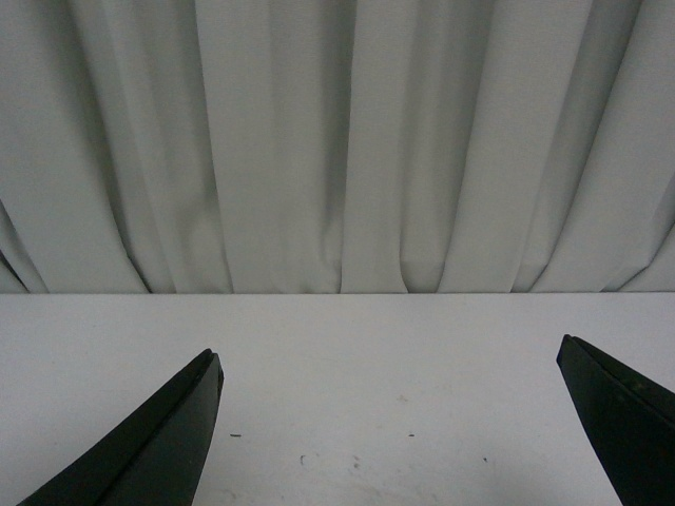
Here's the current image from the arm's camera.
Question: Let me know the depth of pixel <15, 358>. Measure in cm. Round it. Tell me briefly.
Answer: Maybe 47 centimetres.

Question: How far does the camera sit from pixel <276, 451>? Measure in cm. Round it. Tell me briefly.
Answer: 36 centimetres.

Question: Looking at this photo, would you say pixel <293, 101> is nearer to the camera than pixel <280, 200>?
Answer: yes

Question: For this image, determine the depth of pixel <210, 278>. Measure in cm. Round it. Tell me briefly.
Answer: Depth: 56 centimetres.

Question: If I'm looking through this camera, how far away is pixel <283, 244>? Measure in cm. Round it. Tell me briefly.
Answer: That's 51 centimetres.

